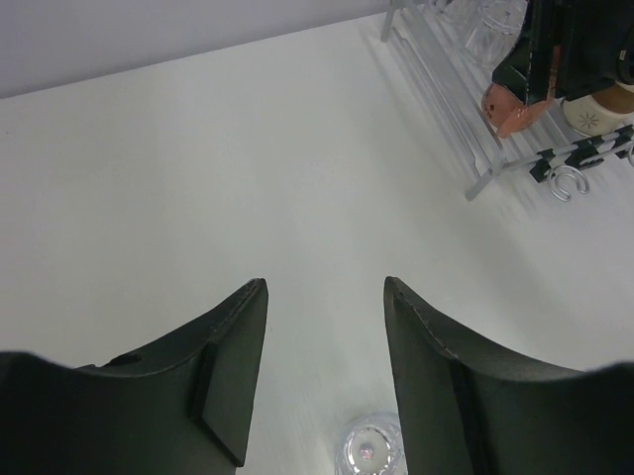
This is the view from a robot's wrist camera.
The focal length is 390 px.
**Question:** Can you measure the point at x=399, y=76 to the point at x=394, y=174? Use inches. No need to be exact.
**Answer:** That's roughly 7 inches.

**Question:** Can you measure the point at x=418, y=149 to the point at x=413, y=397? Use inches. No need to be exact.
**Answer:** That's roughly 19 inches.

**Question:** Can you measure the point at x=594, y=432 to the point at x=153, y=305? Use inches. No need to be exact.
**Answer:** That's roughly 18 inches.

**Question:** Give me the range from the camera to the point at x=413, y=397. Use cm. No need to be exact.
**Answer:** 10 centimetres, roughly.

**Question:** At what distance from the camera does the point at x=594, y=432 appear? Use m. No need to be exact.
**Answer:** Somewhere near 0.04 metres.

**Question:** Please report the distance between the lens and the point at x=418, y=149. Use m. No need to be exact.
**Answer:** Around 0.53 metres.

